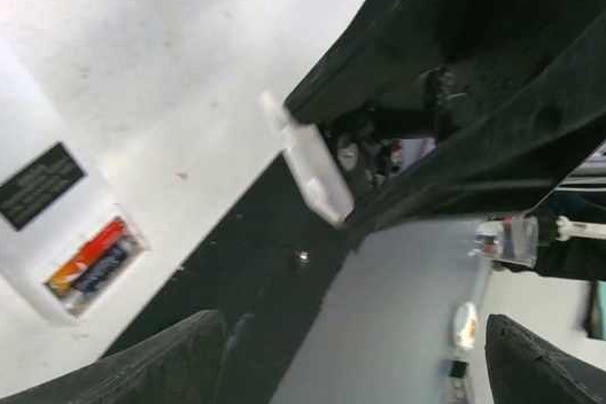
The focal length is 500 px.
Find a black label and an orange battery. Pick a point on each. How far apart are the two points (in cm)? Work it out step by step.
Black label: pixel (51, 175), depth ≈ 19.4 cm
Orange battery: pixel (92, 251), depth ≈ 21.7 cm
Offset in the image plane ≈ 3.0 cm
Depth offset = 21.7 - 19.4 = 2.3 cm
Straight-line distance = √(offset in the image plane² + depth offset²) = √(3.0² + 2.3²) = 3.8 cm
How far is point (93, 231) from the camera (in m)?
0.215
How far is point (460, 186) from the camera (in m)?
0.179
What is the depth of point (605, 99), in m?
0.132
